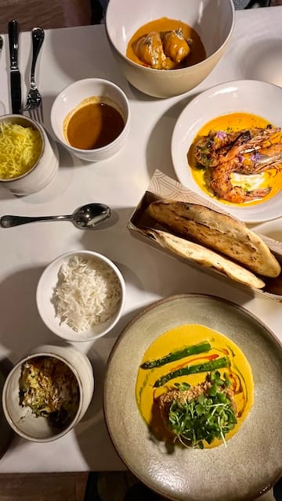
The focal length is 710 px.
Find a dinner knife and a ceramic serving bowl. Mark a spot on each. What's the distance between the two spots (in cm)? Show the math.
Dinner knife: pixel (14, 66), depth ≈ 113.3 cm
Ceramic serving bowl: pixel (90, 294), depth ≈ 97.0 cm
Gap across the image ≈ 37.9 cm
Depth gap = 113.3 − 97.0 = 16.3 cm
Total distance = √(gap across the image² + depth gap²) = √(37.9² + 16.3²) = 41.3 cm
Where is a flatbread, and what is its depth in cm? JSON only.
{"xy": [204, 257], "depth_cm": 90.1}
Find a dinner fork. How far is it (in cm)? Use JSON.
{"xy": [34, 90], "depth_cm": 111.8}
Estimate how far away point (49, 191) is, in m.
1.07
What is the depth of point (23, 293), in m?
1.04
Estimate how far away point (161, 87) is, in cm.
103.8
